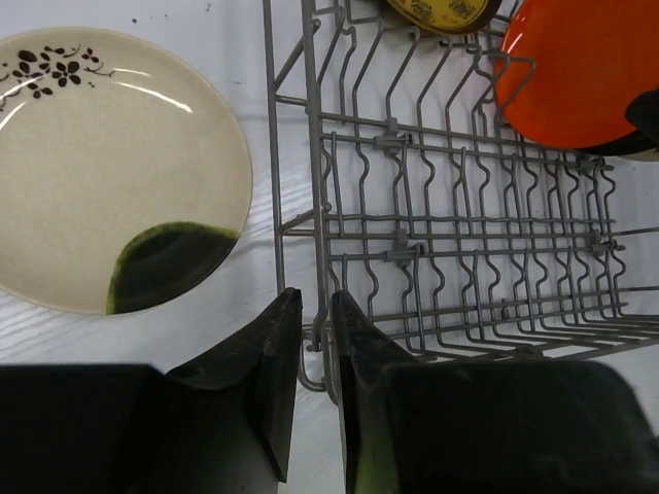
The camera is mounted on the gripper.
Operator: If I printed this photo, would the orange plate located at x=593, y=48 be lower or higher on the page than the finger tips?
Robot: higher
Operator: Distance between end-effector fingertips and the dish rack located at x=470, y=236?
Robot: 0.211 metres
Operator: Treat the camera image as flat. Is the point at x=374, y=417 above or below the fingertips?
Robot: below
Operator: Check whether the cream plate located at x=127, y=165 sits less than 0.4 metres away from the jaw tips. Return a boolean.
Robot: true
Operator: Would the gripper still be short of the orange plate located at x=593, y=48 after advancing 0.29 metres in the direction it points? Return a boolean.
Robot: false
